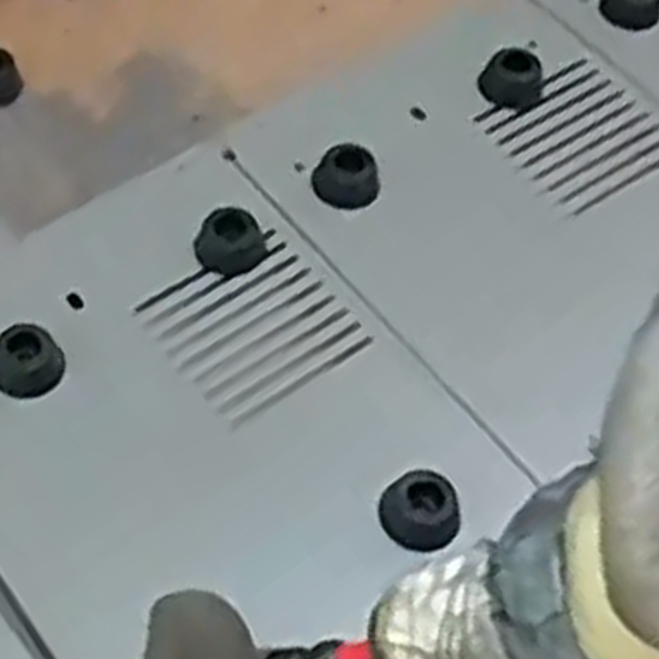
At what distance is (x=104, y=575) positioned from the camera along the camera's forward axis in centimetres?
39.8

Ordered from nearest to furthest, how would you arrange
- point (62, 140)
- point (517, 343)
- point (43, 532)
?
1. point (43, 532)
2. point (517, 343)
3. point (62, 140)

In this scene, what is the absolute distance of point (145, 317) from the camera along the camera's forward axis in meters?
0.450

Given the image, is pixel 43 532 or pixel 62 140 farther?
pixel 62 140

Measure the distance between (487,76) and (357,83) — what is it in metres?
0.050

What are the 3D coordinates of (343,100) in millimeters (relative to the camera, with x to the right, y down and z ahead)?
(5, -88, 511)

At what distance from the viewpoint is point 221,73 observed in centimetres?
52.7

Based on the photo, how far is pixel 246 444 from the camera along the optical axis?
1.412ft

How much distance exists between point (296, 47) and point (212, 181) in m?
0.084

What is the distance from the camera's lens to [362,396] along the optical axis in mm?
441

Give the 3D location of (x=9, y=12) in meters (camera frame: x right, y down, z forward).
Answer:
(-0.132, -0.131, 0.536)

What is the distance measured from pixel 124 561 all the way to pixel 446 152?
0.200 meters

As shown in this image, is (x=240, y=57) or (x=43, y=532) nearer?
(x=43, y=532)

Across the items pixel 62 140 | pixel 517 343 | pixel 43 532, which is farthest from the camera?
pixel 62 140

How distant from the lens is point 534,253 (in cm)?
47.7

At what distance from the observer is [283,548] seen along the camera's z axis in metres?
0.410

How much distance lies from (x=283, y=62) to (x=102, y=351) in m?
0.154

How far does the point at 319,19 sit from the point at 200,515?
8.96 inches

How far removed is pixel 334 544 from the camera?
0.411m

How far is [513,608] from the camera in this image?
182 mm

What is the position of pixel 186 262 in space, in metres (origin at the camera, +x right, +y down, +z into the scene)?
(-0.050, -0.023, 0.461)

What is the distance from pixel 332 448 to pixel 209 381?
4.8cm
